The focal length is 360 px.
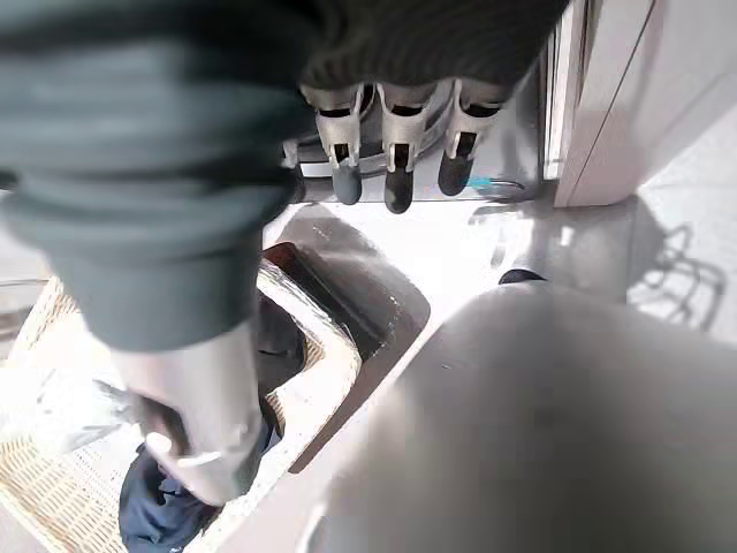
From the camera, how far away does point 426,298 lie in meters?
0.581

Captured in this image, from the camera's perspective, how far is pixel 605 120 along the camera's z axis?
24.4 centimetres

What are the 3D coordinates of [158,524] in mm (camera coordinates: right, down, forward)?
(-211, 252, 398)

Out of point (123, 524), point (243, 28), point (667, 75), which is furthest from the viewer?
point (123, 524)

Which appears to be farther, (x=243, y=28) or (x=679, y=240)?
(x=679, y=240)

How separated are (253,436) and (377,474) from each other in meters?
0.095

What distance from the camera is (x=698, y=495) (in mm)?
118

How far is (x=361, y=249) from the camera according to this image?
60.3cm

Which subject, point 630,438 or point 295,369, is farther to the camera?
point 295,369

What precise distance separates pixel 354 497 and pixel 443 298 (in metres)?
0.457

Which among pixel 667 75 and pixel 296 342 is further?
pixel 296 342

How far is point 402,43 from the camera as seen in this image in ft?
0.209

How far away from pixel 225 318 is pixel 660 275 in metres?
0.628

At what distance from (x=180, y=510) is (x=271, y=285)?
276 mm

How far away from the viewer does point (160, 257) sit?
53mm

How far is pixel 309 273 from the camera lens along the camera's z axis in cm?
61.5

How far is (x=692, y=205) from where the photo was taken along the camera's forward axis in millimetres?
494

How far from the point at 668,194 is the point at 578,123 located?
0.379 meters

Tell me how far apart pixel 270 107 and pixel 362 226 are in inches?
22.08

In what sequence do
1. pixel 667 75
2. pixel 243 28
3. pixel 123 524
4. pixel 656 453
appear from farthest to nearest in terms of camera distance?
pixel 123 524 → pixel 667 75 → pixel 656 453 → pixel 243 28

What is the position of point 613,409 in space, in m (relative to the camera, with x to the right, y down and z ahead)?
(0.115, 0.051, 0.159)

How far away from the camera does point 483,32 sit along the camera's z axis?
0.065 metres

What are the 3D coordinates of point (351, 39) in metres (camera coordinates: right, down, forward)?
(0.000, -0.042, 0.061)
